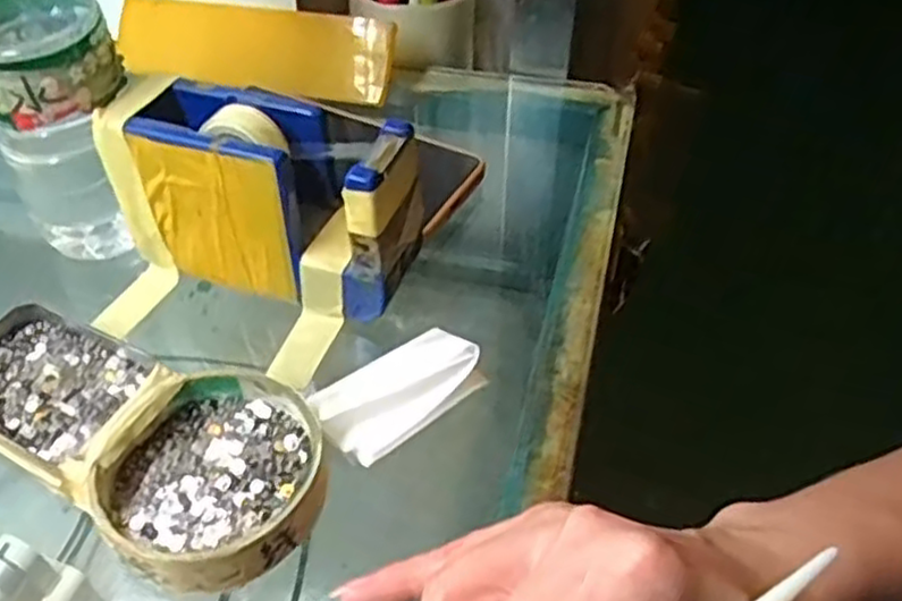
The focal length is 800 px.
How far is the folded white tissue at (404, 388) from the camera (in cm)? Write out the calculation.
Edge pixels: (326, 436), (480, 350)
Physical size ≈ 7.0 cm
Size in pixels = sqrt((480 - 326)^2 + (436 - 350)^2) = 176 px
Depth = focal length * physical size / size in pixels = 800 * 7.0 / 176 = 31.8 cm
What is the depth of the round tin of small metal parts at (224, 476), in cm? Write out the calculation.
Edge pixels: (84, 479), (329, 479)
Physical size ≈ 8.9 cm
Size in pixels = 329 - 84 = 245 px
Depth = focal length * physical size / size in pixels = 800 * 8.9 / 245 = 29.1 cm
